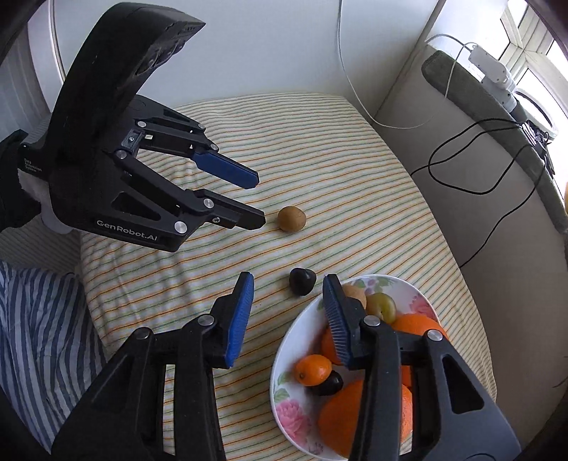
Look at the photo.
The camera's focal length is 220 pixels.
What gripper opening do I need for the dark purple fruit at (302, 279)?
2.2 cm
Figure out whether the dark purple fruit at (302, 279) or the white floral plate at (296, 407) is nearer the camera.
the white floral plate
